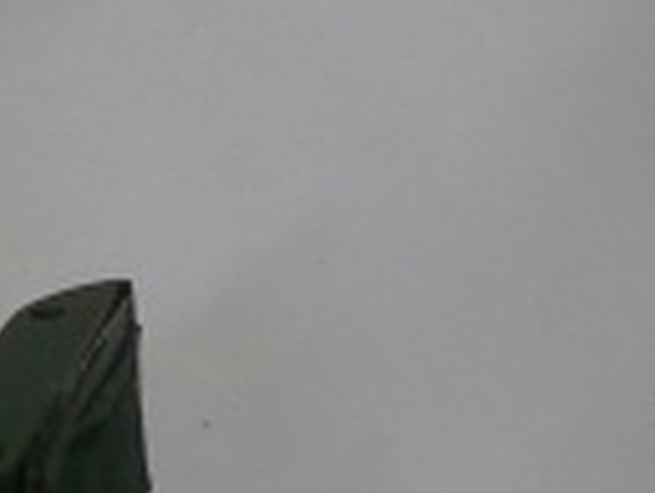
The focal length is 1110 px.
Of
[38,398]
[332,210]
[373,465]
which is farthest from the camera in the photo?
[332,210]

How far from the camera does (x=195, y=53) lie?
220 millimetres

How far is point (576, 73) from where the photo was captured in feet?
0.779

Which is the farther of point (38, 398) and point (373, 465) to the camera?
point (373, 465)

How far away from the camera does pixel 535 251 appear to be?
21.3 cm

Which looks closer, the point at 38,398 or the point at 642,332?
the point at 38,398

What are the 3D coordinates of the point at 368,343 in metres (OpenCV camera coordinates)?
(0.007, 0.017, 0.196)

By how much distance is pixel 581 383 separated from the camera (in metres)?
0.200

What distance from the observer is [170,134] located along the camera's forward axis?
0.209 metres

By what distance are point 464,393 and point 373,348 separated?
0.72 inches

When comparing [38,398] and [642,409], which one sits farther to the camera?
[642,409]

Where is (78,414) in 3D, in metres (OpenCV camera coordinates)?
(-0.020, 0.014, 0.088)

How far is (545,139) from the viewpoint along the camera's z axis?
22.7cm

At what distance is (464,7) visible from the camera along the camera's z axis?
0.240 m

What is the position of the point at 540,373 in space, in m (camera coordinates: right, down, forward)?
(0.039, 0.023, 0.200)

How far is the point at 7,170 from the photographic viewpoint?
199 mm

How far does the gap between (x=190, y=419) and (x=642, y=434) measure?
82mm

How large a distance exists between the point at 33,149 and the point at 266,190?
42 millimetres

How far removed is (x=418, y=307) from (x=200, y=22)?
0.072m

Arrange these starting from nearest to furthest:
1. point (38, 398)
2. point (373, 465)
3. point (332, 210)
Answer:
point (38, 398), point (373, 465), point (332, 210)

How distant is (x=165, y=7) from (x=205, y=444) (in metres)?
0.091

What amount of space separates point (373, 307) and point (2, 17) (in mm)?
89

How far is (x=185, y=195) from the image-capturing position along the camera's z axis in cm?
20.3
